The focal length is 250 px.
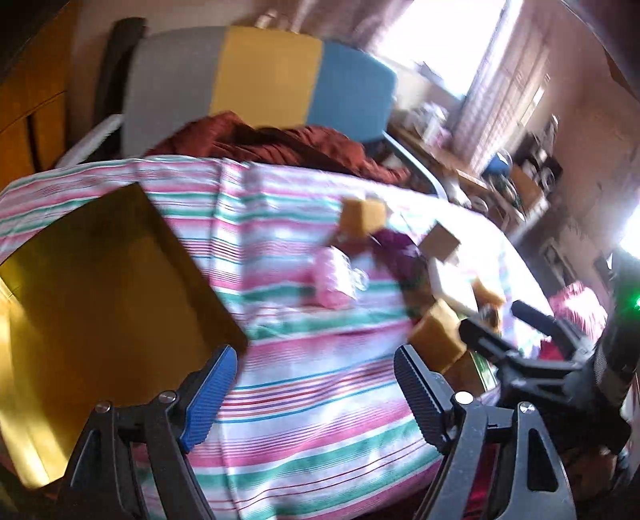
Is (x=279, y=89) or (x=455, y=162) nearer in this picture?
(x=279, y=89)

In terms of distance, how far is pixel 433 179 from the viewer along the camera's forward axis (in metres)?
0.79

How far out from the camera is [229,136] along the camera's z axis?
20.36 inches

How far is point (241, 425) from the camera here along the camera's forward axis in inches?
6.87

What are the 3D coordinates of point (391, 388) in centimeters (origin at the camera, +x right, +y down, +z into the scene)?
(8.0, 11.4, 23.3)

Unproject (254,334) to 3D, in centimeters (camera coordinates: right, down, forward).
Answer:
(-5.9, 5.4, 23.4)

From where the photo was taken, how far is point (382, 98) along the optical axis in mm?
842

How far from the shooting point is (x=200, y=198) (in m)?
0.33

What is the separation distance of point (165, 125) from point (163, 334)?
91.2 cm

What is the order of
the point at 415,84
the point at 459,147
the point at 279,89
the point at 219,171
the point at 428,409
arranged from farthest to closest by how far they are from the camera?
the point at 459,147, the point at 415,84, the point at 279,89, the point at 219,171, the point at 428,409

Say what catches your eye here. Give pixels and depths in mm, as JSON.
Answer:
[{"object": "shiny gold tray", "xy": [104, 288], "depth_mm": 203}, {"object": "striped cloth", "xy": [304, 360], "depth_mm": 228}, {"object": "pink roll", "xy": [334, 276], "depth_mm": 267}]

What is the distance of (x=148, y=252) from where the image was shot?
0.819 ft

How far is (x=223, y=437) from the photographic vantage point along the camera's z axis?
0.16 meters

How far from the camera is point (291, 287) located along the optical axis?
10.96 inches

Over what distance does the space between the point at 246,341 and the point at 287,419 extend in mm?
80

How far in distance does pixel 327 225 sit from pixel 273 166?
0.20 m

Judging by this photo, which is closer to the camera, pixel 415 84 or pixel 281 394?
pixel 281 394

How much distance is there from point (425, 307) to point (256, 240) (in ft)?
0.80
